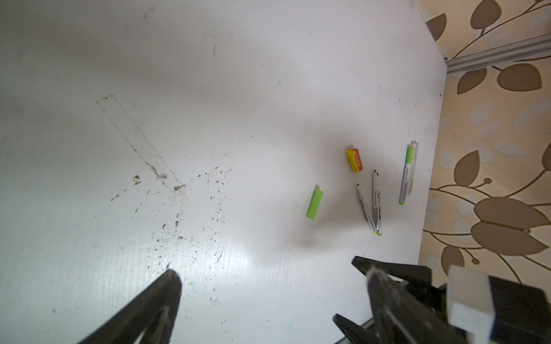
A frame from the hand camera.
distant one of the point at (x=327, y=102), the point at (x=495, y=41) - The point at (x=495, y=41)
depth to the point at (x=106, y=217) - 14.9 centimetres
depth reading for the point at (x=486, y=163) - 59.2 centimetres
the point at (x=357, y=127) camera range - 34.8 centimetres
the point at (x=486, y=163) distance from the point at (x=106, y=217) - 90.3 centimetres
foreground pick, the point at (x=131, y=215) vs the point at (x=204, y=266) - The point at (x=131, y=215)
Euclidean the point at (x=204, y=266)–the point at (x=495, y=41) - 92.0 centimetres
